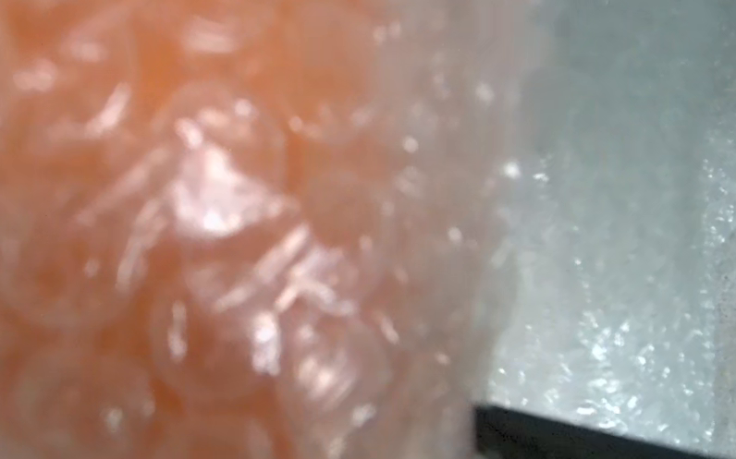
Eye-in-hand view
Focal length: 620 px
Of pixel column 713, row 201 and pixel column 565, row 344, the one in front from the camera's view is pixel column 565, row 344.
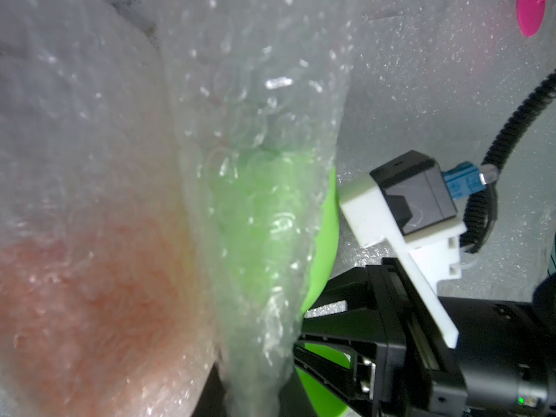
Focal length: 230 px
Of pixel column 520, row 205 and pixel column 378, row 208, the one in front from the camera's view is pixel column 378, row 208.
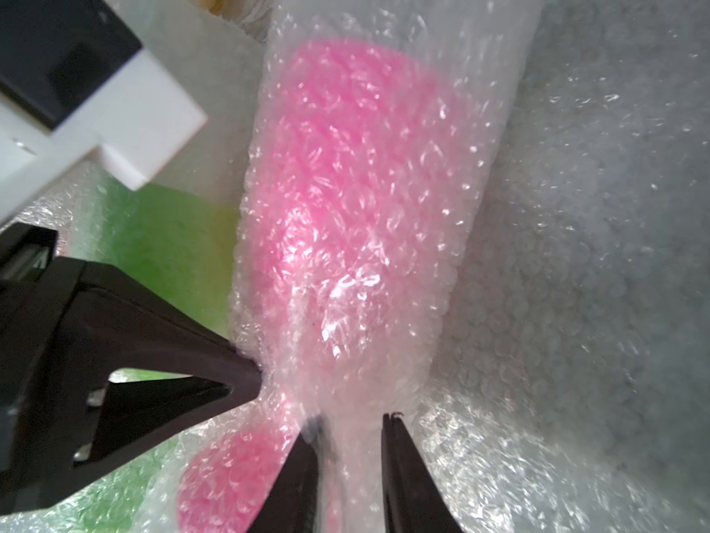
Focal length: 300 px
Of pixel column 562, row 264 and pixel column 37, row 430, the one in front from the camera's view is pixel column 37, row 430.
